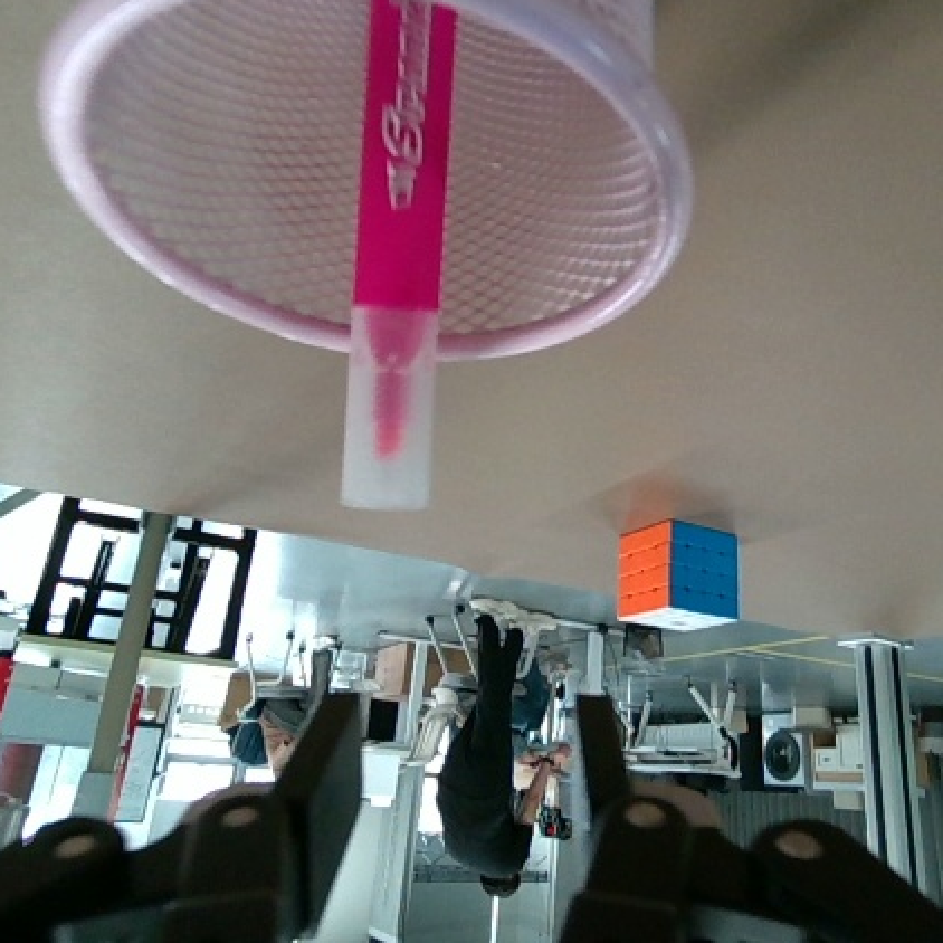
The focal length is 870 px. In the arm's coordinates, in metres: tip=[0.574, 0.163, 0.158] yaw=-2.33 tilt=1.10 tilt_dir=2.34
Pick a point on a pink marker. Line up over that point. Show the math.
Pink marker: pixel (403, 327)
Where the gripper would land: (523, 80)
Offset right in the image ≈ -0.010 m
Offset up in the image ≈ 0.060 m (measured in the arm's xy plane; from this camera angle, the point appears below the landing spot)
Image right, in the arm's axes = (cos(yaw), sin(yaw)) = (cos(-2.33), sin(-2.33)) = (-0.688, -0.725)
Image up, in the arm's axes = (-sin(yaw), cos(yaw)) = (0.725, -0.688)
Move = offset right × image right + offset up × image up = -0.010 × (-0.688, -0.725) + 0.060 × (0.725, -0.688) = (0.050, -0.034) m
Goal = tip + move = (0.574, 0.163) + (0.050, -0.034) = (0.624, 0.129) m
Distance to move = √(0.050² + (-0.034)²) = 0.060 m
Already lined up (within 0.02 m)? 0.060 ≥ 0.02, so no
